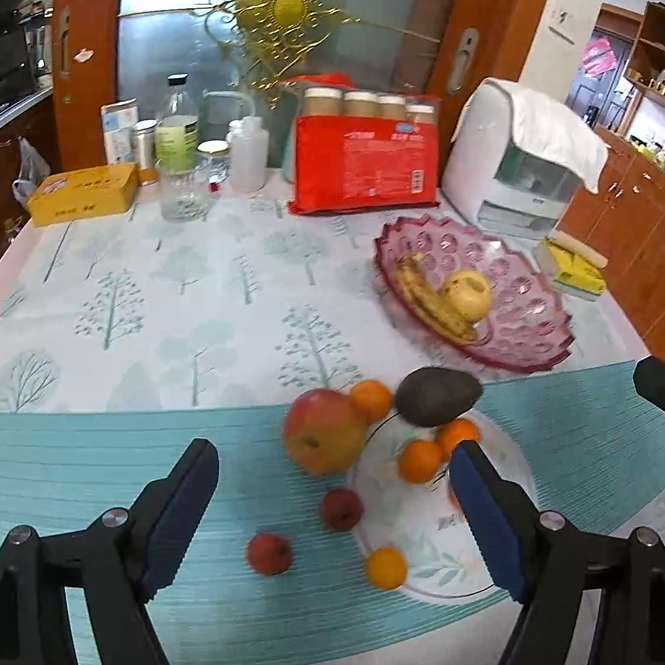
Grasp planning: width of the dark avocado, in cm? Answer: Something like 5.3 cm.
